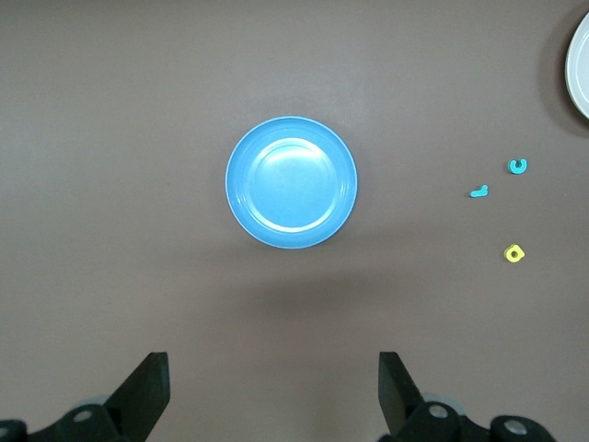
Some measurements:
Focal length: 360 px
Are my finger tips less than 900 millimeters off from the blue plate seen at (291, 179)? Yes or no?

Yes

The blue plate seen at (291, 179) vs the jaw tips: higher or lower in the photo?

Higher

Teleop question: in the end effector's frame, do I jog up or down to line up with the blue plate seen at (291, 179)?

Up

